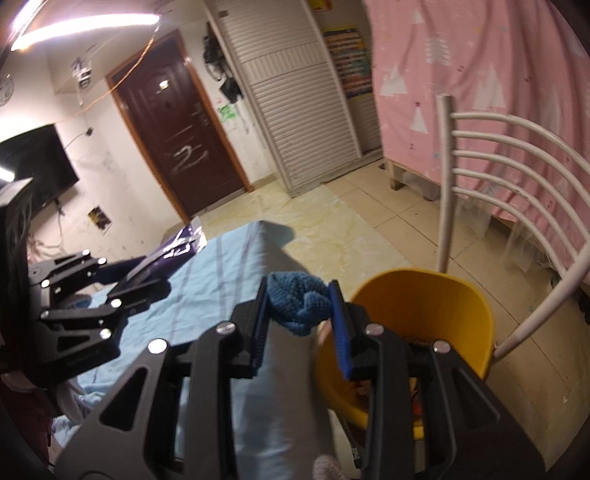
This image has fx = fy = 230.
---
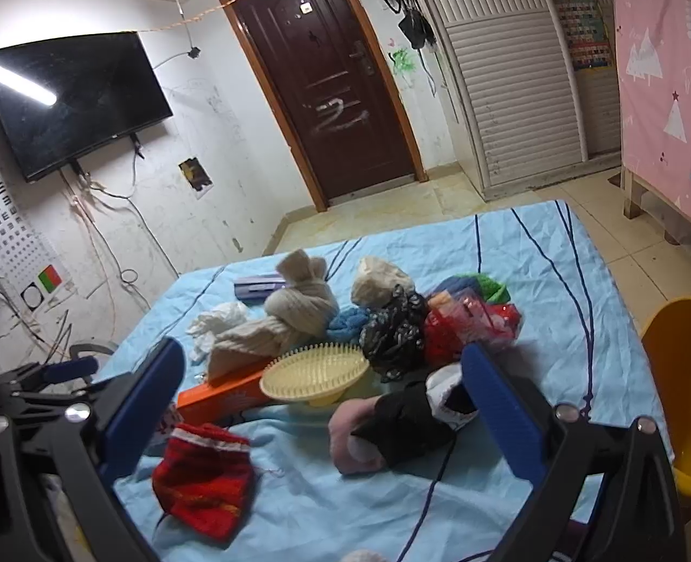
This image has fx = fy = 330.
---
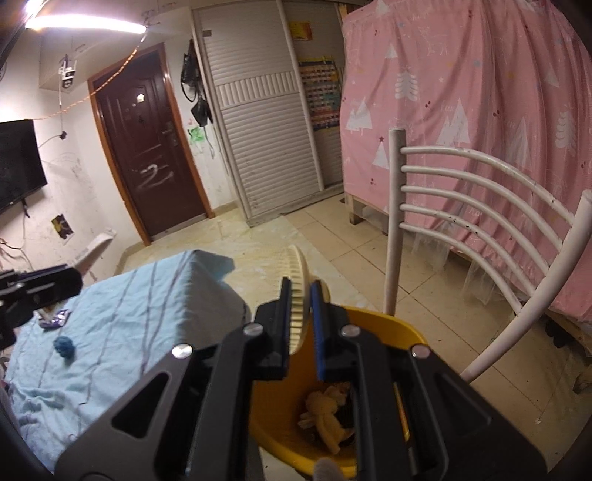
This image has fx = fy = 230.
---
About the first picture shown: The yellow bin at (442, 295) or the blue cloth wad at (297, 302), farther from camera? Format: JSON {"value": "yellow bin"}
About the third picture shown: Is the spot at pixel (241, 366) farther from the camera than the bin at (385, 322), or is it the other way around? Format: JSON {"value": "bin at (385, 322)"}
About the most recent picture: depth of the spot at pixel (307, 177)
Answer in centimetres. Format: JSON {"value_cm": 201.5}
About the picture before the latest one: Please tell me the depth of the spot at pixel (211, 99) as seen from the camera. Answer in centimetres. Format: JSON {"value_cm": 192.3}
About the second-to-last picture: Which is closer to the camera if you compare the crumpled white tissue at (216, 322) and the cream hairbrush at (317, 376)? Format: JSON {"value": "cream hairbrush"}
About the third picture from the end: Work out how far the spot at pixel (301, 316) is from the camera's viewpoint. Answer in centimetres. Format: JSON {"value_cm": 9.7}
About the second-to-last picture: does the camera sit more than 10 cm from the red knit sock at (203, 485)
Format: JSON {"value": true}
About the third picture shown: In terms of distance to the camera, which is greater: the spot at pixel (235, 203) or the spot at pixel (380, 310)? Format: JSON {"value": "spot at pixel (235, 203)"}
